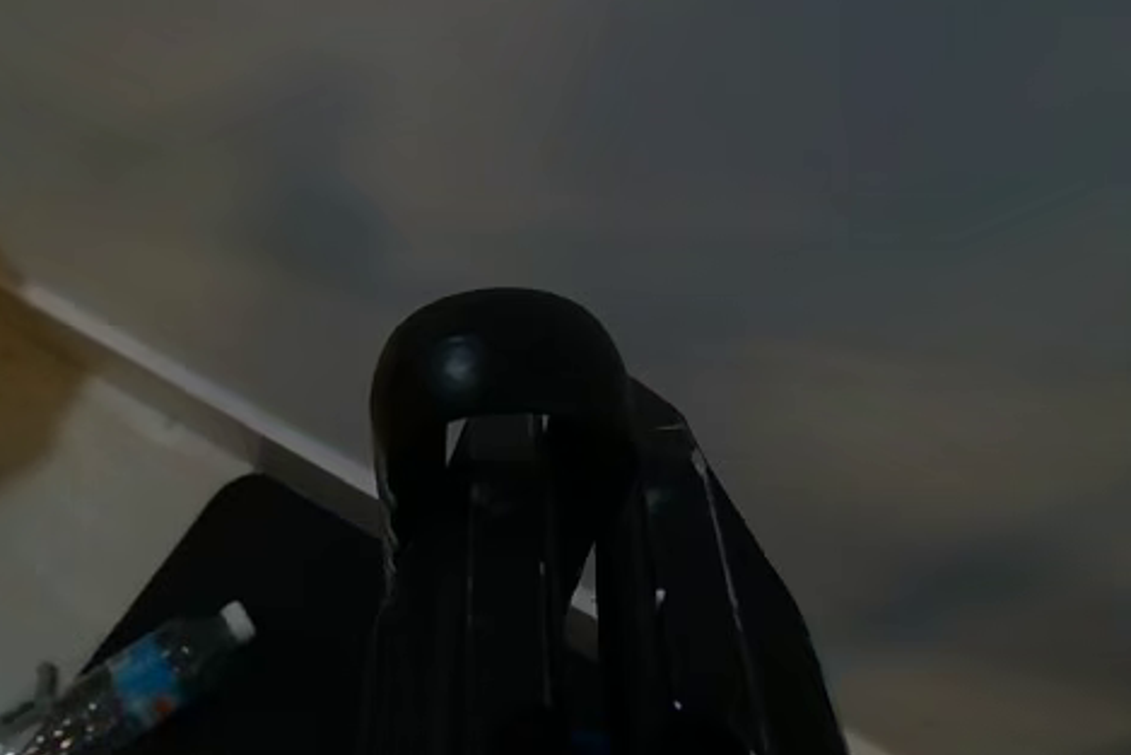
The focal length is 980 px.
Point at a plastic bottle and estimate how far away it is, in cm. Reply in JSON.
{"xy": [174, 662], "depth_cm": 66.5}
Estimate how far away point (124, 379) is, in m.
0.808
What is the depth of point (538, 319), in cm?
8.5
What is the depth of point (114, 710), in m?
0.650
